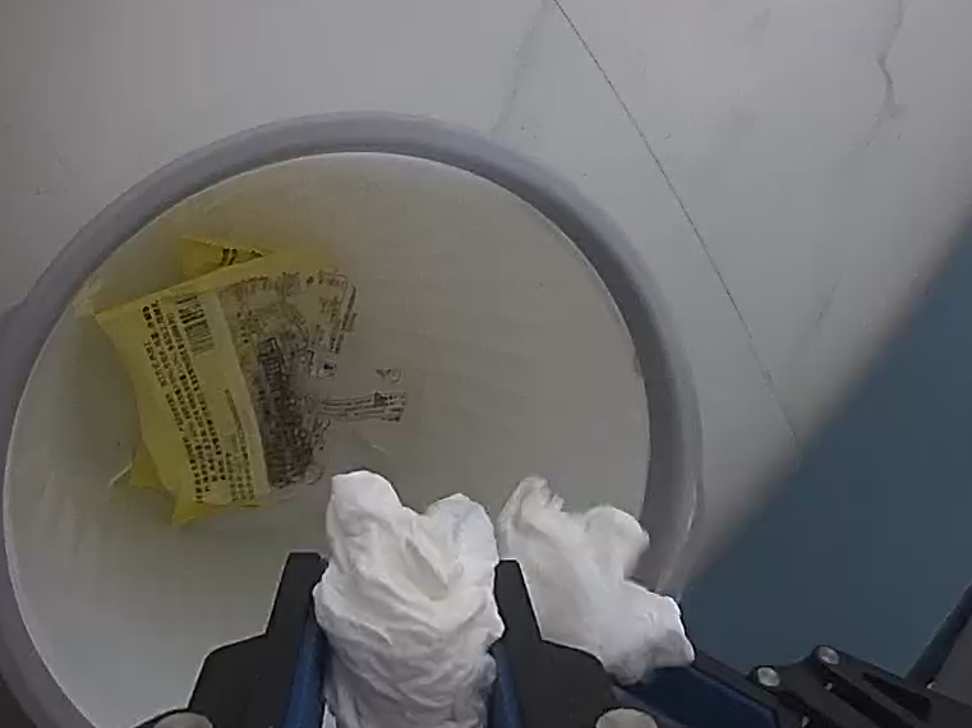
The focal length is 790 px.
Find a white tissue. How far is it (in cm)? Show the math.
Location: (401, 602)
Opposite edges: (322, 627), (496, 615)
Size in the image = sqrt((496 - 322)^2 + (627 - 615)^2) = 174 px
Real size: about 2.2 cm
Depth = focal length * real size / size in the image = 790 * 2.2 / 174 = 10.0 cm
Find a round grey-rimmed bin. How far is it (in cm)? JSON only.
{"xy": [47, 313], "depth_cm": 15.3}
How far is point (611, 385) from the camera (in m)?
0.232
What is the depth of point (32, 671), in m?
0.167
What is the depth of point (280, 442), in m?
0.381
